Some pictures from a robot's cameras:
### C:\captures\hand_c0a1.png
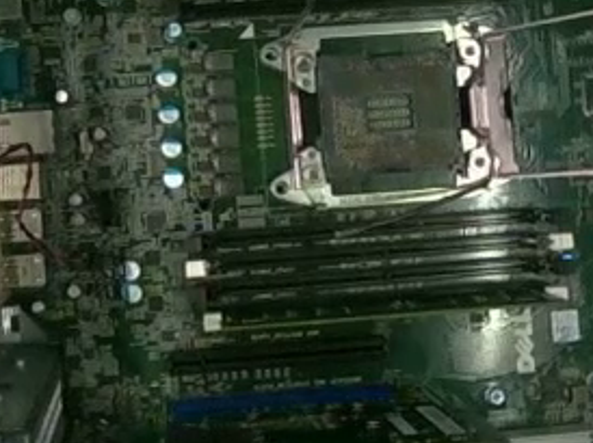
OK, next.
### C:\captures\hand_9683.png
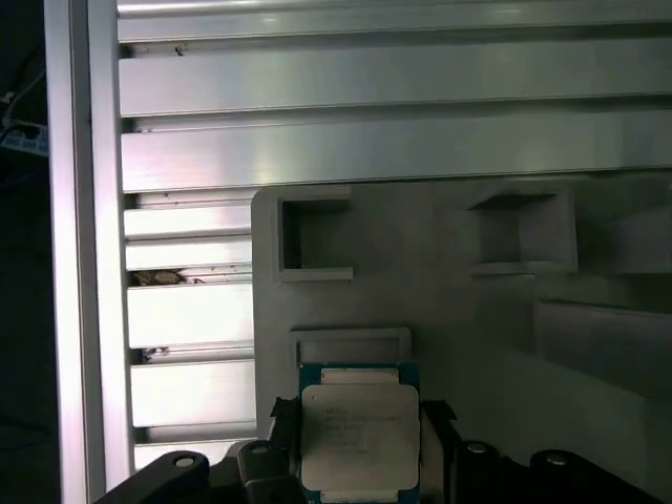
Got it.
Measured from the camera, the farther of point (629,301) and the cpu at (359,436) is point (629,301).
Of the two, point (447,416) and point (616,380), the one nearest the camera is point (447,416).
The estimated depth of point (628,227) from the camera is 192 mm.
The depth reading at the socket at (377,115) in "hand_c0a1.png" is 364 mm.
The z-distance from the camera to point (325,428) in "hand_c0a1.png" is 328 mm.
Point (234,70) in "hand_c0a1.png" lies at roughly 355 mm from the camera.
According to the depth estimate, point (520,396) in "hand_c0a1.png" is 385 mm from the camera.
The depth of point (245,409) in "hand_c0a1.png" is 360 mm.
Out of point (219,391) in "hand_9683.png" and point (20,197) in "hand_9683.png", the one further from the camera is point (20,197) in "hand_9683.png".
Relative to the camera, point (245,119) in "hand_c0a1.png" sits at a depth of 357 mm.
